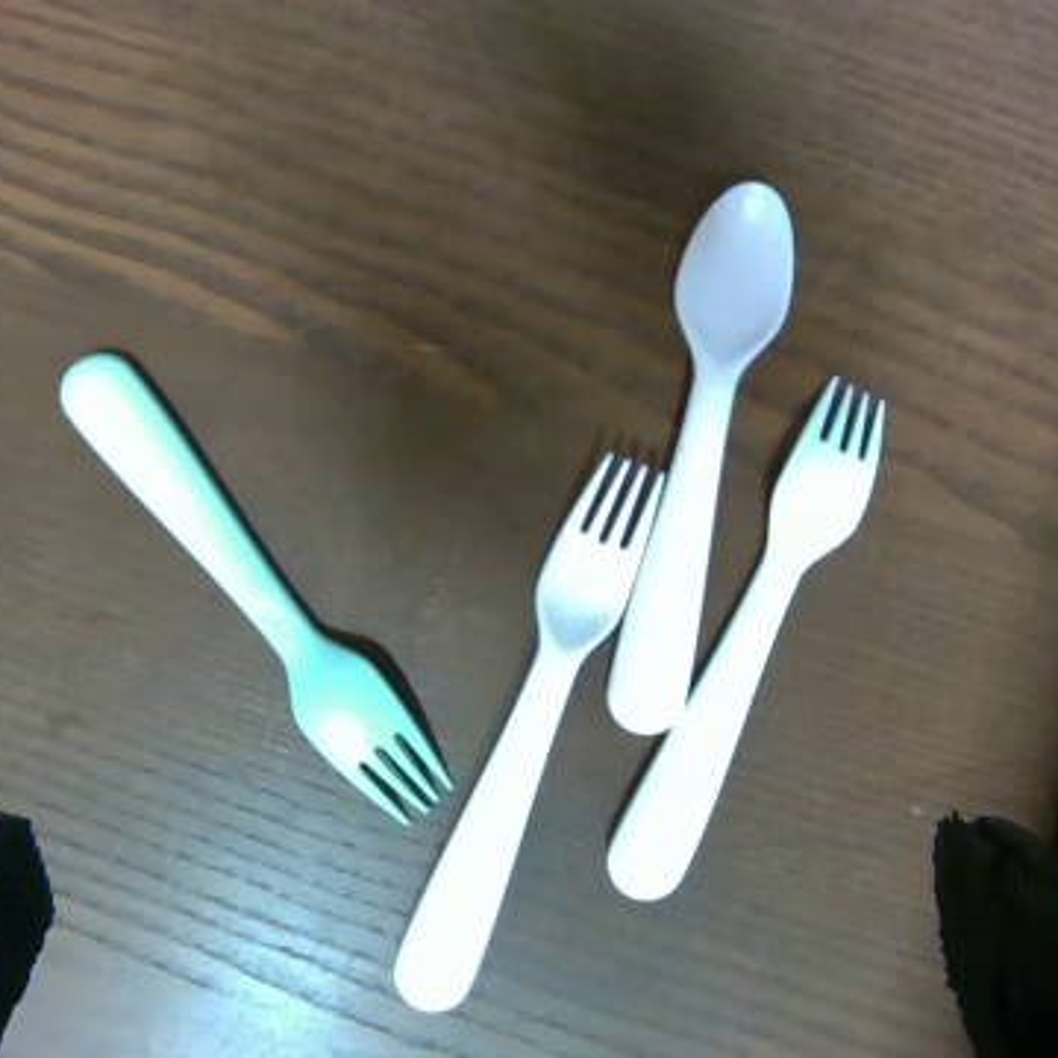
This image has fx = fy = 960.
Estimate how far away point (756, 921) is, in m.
0.268
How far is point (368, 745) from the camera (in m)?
0.258
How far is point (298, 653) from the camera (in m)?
0.265
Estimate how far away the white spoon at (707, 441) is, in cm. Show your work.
Physical size ~ 15.8 cm
Endpoints: (658, 734), (751, 183)
Size in pixels = sqrt((751 - 658)**2 + (734 - 183)**2) = 559 px
Distance = focal length * physical size / size in pixels = 960 * 15.8 / 559 = 27.1 cm
